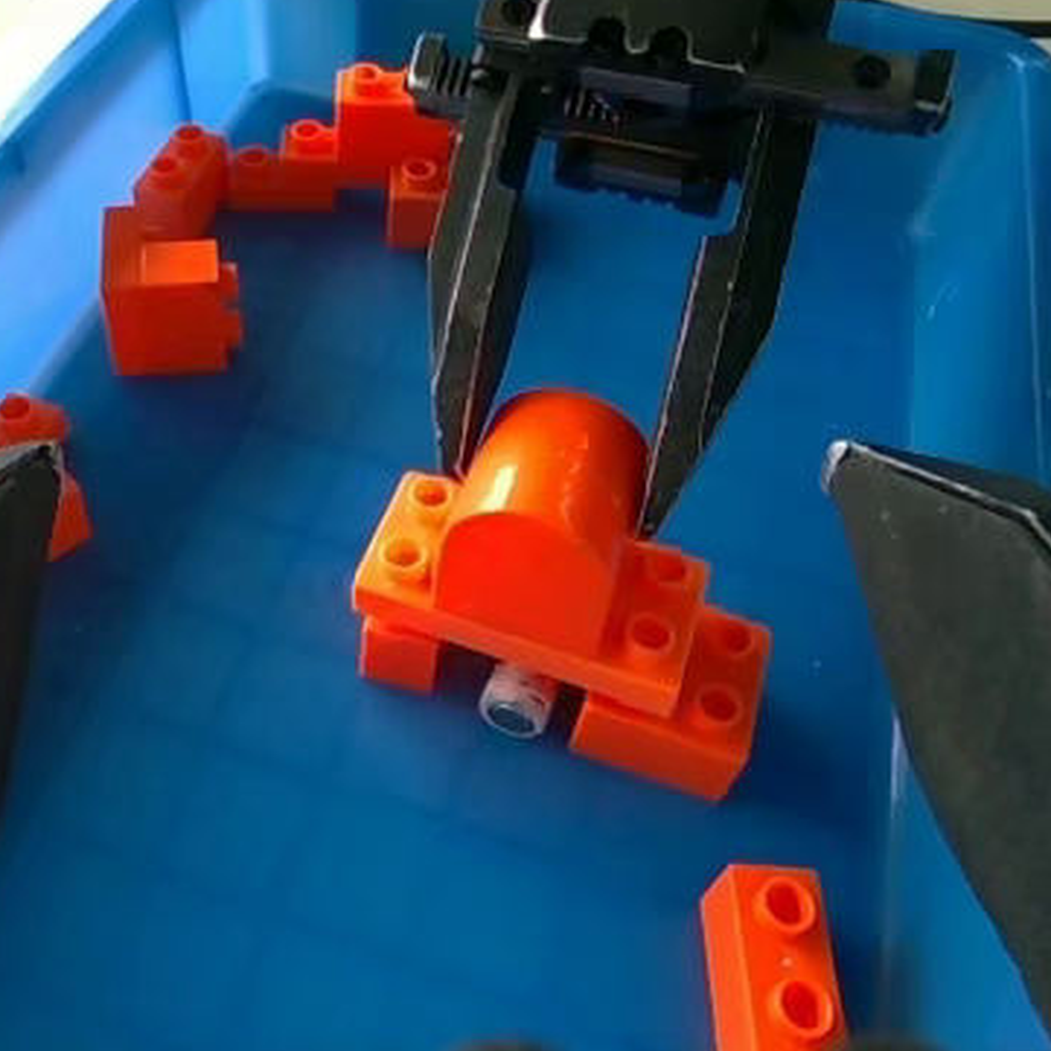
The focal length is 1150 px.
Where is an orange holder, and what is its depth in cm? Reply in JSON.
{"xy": [557, 490], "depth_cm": 18.2}
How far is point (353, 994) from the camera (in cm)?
19.1
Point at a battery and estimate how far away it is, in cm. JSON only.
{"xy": [519, 703], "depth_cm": 21.3}
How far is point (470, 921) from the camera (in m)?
0.20
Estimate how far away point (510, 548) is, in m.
0.19
